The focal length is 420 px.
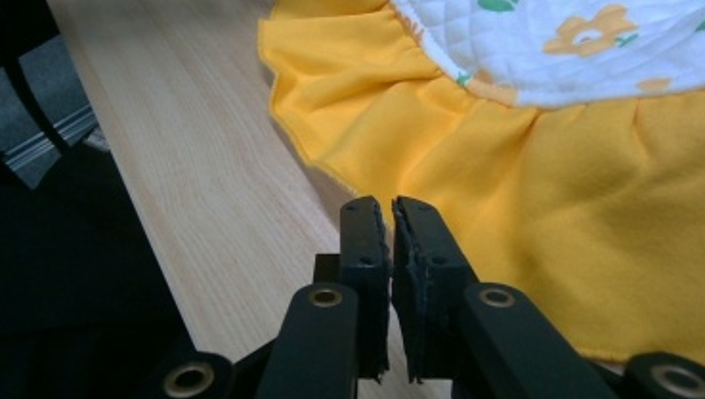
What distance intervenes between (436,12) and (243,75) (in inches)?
3.94

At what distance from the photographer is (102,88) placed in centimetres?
23.3

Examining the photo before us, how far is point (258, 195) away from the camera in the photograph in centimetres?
17.1

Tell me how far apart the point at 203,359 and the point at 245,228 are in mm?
110

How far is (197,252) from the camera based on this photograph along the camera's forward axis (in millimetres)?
163

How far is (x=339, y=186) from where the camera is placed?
0.17 meters

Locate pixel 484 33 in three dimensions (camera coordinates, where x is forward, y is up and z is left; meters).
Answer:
(0.181, 0.072, -0.057)

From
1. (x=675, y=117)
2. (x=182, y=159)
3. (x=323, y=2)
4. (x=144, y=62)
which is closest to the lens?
(x=675, y=117)

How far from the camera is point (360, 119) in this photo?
0.532ft

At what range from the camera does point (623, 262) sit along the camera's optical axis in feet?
0.42

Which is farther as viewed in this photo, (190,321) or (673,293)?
(190,321)

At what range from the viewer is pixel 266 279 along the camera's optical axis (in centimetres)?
15.0

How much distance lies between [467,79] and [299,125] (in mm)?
74

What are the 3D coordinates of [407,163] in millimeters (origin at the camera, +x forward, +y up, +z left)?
(149, 13, -20)

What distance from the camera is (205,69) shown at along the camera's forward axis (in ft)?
0.73

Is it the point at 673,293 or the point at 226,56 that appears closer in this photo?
the point at 673,293

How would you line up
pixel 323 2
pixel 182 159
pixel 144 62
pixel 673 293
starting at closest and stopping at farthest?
pixel 673 293 → pixel 182 159 → pixel 323 2 → pixel 144 62

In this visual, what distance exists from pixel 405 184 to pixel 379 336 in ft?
0.25

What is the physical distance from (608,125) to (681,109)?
1.07 inches

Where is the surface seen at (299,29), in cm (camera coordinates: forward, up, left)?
(20.1, 8.2, 2.6)

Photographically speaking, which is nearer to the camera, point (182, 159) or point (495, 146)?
point (495, 146)

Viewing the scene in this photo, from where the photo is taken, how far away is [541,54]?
6.87 inches

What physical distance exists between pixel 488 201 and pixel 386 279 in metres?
0.08
